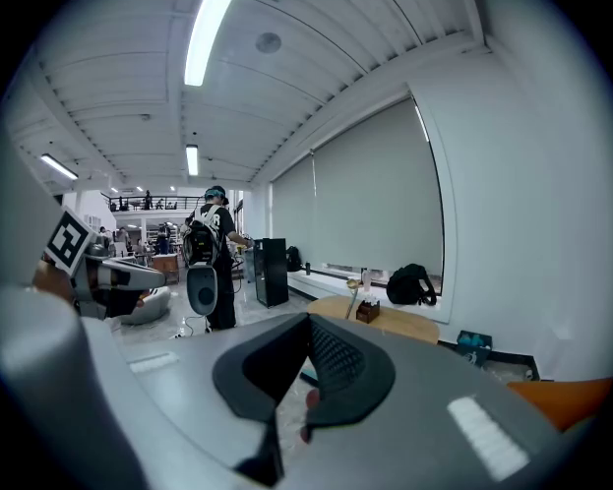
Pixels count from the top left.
In the real scene, the spot at (283, 271) and the spot at (277, 202) are separated by 1.86 metres, point to point.
The spot at (271, 205) sits 3.77 metres from the camera.
The actual distance between the spot at (298, 311) and the spot at (271, 205) is close to 2.77 metres.
The difference in camera distance, the spot at (266, 158) minus the spot at (259, 244), is 0.95 metres.
The estimated depth of the spot at (298, 311) from the camera is 2.02 metres.
The estimated depth of the spot at (283, 271) from the camera is 2.31 metres.
